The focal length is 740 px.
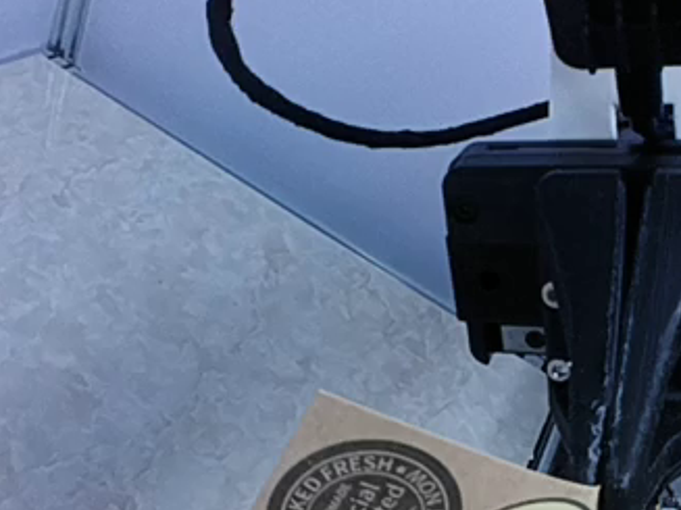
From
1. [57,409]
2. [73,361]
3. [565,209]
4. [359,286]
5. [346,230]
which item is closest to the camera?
[565,209]

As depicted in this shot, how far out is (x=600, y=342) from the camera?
12.2cm

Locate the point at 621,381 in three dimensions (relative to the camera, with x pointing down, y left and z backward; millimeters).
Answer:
(21, -47, -116)

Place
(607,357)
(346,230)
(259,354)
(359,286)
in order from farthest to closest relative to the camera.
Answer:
(346,230) → (359,286) → (259,354) → (607,357)

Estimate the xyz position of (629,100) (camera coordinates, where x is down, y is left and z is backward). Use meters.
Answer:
(-0.037, -0.067, -0.160)

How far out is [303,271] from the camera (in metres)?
0.68

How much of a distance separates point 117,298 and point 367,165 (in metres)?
0.32

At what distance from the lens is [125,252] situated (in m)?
0.61

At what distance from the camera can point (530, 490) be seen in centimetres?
10.6

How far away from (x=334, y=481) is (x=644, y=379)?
54 mm

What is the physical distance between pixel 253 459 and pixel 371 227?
0.36 metres

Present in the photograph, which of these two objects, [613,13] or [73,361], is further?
[73,361]

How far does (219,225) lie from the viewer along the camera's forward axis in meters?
0.69

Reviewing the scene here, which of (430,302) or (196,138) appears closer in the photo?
(430,302)

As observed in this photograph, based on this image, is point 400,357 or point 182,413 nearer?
point 182,413

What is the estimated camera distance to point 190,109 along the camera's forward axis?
85.5 centimetres

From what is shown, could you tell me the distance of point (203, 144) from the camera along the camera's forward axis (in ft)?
2.85

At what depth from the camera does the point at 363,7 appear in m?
0.71

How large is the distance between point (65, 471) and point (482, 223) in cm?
36.2

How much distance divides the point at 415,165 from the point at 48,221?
1.193 ft

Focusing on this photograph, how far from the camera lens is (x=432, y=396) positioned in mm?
609

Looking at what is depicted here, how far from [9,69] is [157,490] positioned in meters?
0.55

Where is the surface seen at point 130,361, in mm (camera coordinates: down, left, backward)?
(76, 156, -526)
